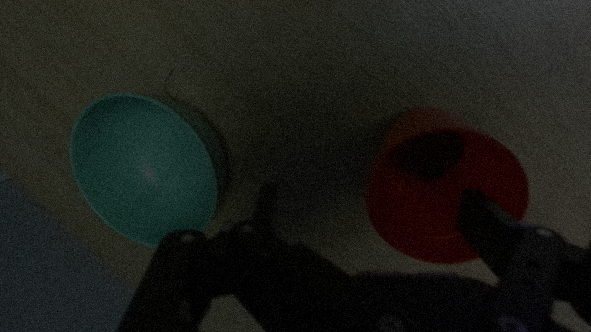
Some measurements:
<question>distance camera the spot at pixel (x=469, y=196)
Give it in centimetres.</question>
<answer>15.1 centimeters.</answer>
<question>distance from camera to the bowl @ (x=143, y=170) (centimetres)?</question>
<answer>36.7 centimeters.</answer>
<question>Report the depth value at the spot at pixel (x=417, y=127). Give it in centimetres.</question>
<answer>19.3 centimeters.</answer>
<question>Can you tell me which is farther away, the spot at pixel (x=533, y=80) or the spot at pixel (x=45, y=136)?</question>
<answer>The spot at pixel (x=45, y=136).</answer>
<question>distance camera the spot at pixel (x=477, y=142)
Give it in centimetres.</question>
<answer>24.1 centimeters.</answer>
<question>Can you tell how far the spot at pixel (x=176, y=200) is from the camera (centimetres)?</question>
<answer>36.5 centimeters.</answer>
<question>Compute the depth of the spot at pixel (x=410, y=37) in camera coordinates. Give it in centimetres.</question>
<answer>27.3 centimeters.</answer>
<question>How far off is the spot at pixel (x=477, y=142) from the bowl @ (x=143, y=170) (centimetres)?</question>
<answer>32.1 centimeters.</answer>
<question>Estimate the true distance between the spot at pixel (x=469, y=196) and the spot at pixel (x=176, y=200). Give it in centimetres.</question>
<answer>29.9 centimeters.</answer>
